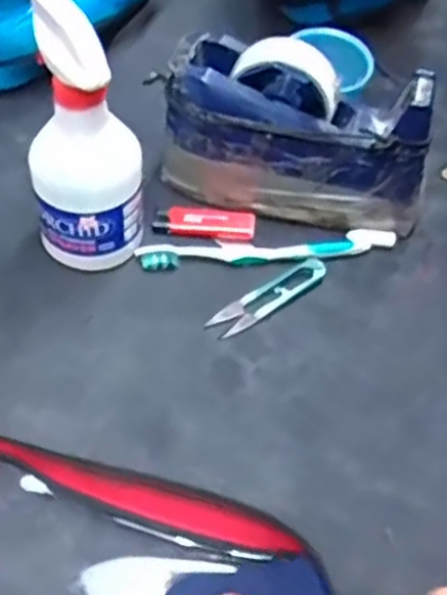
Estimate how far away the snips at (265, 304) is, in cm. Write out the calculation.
Edge pixels: (206, 329), (320, 260)
Physical size across the line of sight ≈ 9.9 cm
Apparent size = √((320 - 206)² + (329 - 260)²) = 133 px
Focal length ≈ 720 px
Distance = focal length · physical size / apparent size = 720 · 9.9 / 133 = 53.6 cm
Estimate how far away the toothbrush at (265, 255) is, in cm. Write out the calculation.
Edge pixels: (138, 260), (396, 241)
Physical size across the line of sight ≈ 20.2 cm
Apparent size = √((396 - 138)² + (260 - 241)²) = 259 px
Distance = focal length · physical size / apparent size = 720 · 20.2 / 259 = 56.2 cm
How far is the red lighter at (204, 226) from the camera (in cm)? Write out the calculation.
Edge pixels: (154, 218), (255, 230)
Physical size across the line of sight ≈ 8.1 cm
Apparent size = √((255 - 154)² + (230 - 218)²) = 102 px
Distance = focal length · physical size / apparent size = 720 · 8.1 / 102 = 57.2 cm
